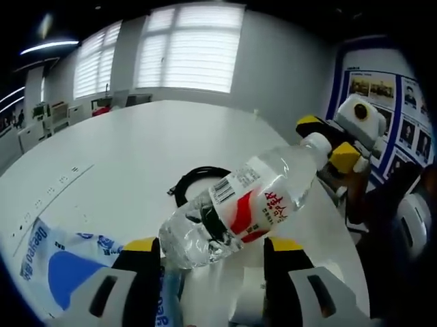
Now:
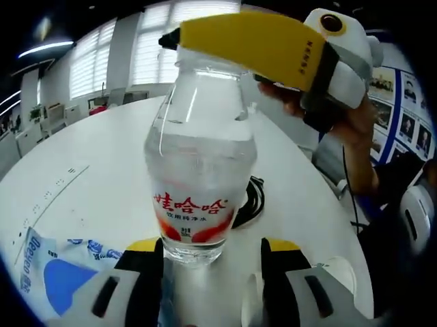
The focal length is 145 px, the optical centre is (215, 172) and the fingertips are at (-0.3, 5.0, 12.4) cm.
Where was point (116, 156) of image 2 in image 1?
[119, 156]
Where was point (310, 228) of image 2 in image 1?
[308, 233]
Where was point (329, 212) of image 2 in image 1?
[327, 218]
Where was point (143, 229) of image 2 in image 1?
[151, 226]
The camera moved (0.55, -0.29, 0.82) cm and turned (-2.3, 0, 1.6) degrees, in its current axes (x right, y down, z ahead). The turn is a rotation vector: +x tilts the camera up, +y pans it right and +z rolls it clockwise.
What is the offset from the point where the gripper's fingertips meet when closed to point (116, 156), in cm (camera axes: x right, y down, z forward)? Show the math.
Match in image 1: (119, 156)
Lens distortion: too large to triangulate
Estimated depth ≈ 26.3 cm
Right of the camera ≈ -21.8 cm
Down from the camera ≈ -3.5 cm
Offset = (right, down, depth) - fingertips = (-21.8, -3.5, 26.3) - (-0.3, 5.0, 12.4) = (-21.5, -8.5, 13.9) cm
Would closing now pinch that exact spot? no
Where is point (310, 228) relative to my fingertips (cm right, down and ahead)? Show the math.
Match in image 1: (308, 233)
Lens distortion: too large to triangulate
Estimated depth ≈ 17.4 cm
Right of the camera ≈ 14.4 cm
Down from the camera ≈ 8.6 cm
Offset = (right, down, depth) - fingertips = (14.4, 8.6, 17.4) - (-0.3, 5.0, 12.4) = (14.7, 3.6, 5.0) cm
Would closing now pinch that exact spot? no
